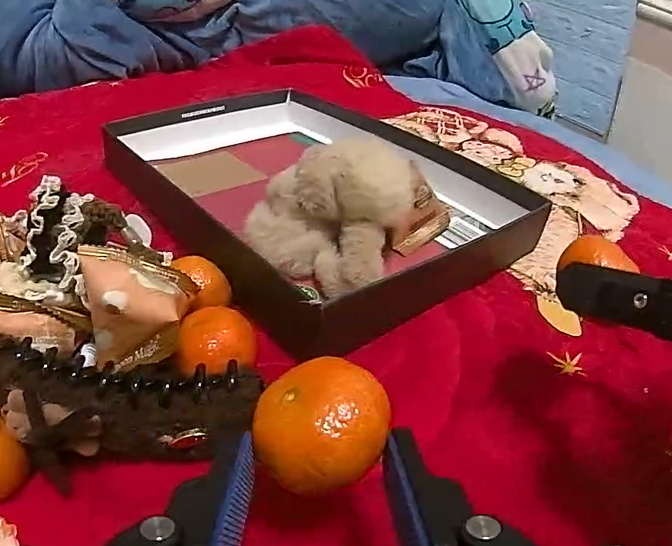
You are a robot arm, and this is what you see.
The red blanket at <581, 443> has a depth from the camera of 7 inches.
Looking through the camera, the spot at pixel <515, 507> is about 6 inches away.
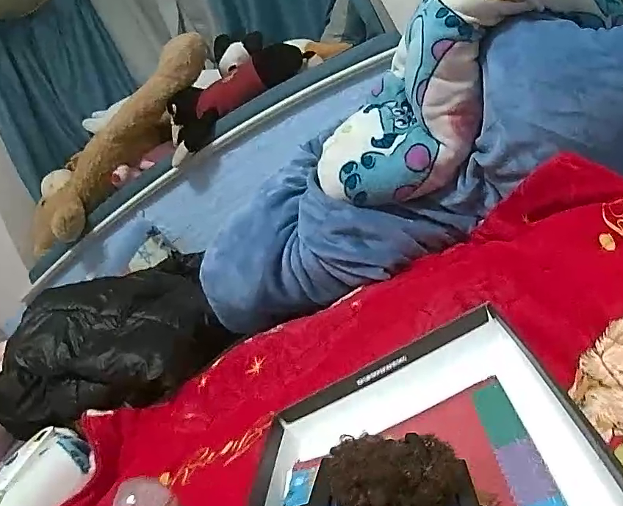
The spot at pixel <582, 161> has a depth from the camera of 17 inches.
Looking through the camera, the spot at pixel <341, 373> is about 18 inches away.
